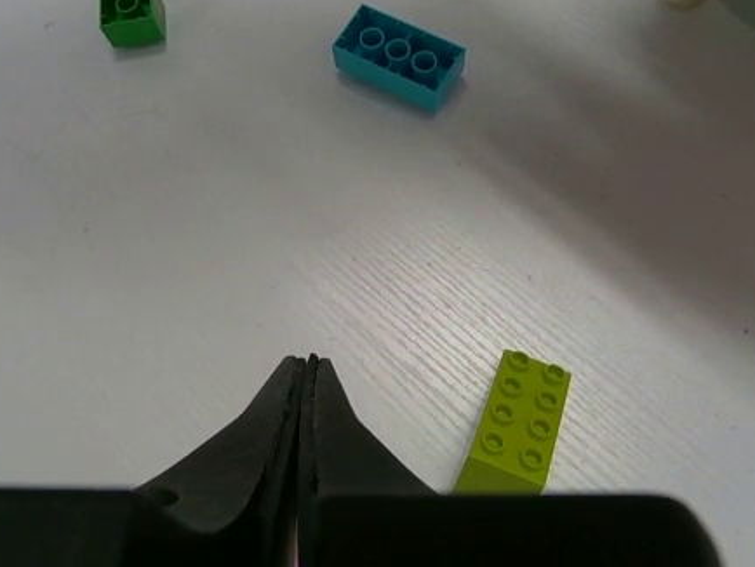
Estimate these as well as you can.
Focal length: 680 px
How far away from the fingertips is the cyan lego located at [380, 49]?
26.1 cm
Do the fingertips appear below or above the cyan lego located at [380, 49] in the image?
below
